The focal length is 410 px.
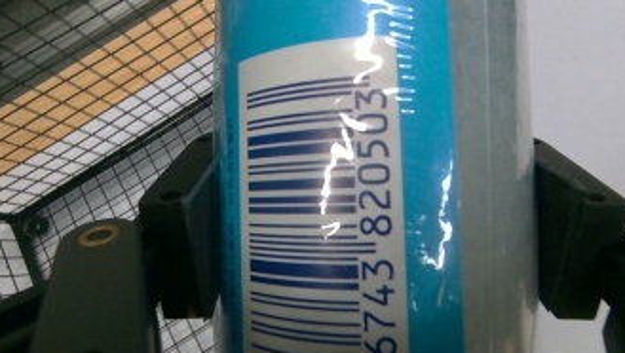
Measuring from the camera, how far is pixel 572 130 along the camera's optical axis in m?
0.255

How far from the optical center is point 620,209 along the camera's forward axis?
70mm

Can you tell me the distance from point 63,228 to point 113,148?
6.3 centimetres

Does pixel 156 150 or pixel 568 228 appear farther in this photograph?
pixel 156 150

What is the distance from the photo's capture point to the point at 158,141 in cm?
29.1

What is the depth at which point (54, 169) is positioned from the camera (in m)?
0.292

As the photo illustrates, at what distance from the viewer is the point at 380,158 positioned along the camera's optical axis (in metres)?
0.064

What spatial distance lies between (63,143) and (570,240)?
311mm

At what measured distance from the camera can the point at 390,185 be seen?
64 mm

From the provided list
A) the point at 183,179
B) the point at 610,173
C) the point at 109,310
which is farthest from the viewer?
the point at 610,173

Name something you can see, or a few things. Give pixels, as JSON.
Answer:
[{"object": "cylinder", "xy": [363, 167]}]

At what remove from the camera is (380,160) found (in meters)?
0.064

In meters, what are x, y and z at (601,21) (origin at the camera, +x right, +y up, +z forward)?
(0.200, 0.107, 0.268)

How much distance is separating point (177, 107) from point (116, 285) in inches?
9.70

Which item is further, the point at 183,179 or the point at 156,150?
the point at 156,150

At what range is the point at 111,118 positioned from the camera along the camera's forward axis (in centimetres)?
29.4

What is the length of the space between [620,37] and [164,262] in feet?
1.055

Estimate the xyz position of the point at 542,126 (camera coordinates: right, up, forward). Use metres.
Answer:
(0.150, 0.033, 0.258)
